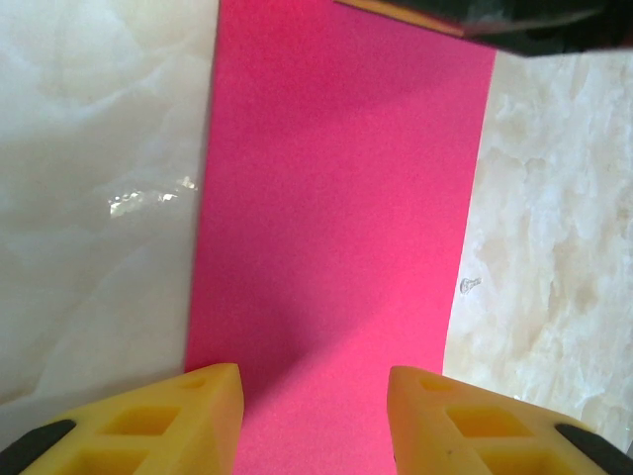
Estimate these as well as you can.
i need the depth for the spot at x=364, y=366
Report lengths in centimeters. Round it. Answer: Around 12 centimeters.
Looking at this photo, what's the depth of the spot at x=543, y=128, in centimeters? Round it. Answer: 18 centimeters, roughly.
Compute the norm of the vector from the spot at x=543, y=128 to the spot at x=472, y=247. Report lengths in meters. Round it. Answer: 0.08 meters
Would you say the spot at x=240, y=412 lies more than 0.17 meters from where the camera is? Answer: no
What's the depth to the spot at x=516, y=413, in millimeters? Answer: It's roughly 67 millimeters from the lens.
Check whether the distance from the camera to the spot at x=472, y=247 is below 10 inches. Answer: yes
